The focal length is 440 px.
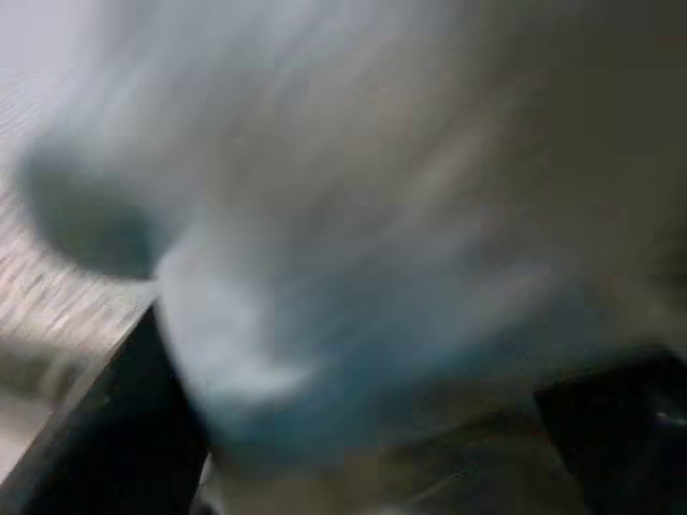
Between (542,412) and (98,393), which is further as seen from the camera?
(542,412)

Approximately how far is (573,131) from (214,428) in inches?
2.86

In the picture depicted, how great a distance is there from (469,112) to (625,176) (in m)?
0.03

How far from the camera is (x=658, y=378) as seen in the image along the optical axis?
60 mm

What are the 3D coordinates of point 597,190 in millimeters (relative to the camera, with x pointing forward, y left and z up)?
(63, -37, 9)

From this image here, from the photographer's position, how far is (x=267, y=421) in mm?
63

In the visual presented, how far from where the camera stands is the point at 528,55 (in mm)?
72

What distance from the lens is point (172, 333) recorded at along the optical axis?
0.214 feet

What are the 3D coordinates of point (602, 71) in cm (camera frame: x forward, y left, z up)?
(6.9, -4.1, 2.9)

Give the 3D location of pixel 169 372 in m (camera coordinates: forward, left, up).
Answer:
(0.065, 0.026, -0.018)

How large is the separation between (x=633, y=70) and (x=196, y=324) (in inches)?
2.93

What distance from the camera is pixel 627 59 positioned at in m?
0.07

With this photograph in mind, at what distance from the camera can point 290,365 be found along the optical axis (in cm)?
6.1

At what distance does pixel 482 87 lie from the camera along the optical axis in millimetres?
71

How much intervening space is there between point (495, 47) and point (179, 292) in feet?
0.21

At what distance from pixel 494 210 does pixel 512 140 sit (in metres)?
0.01

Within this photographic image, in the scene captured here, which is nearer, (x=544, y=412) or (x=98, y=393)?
(x=98, y=393)

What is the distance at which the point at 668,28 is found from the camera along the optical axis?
6.3 cm

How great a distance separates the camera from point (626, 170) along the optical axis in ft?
0.21
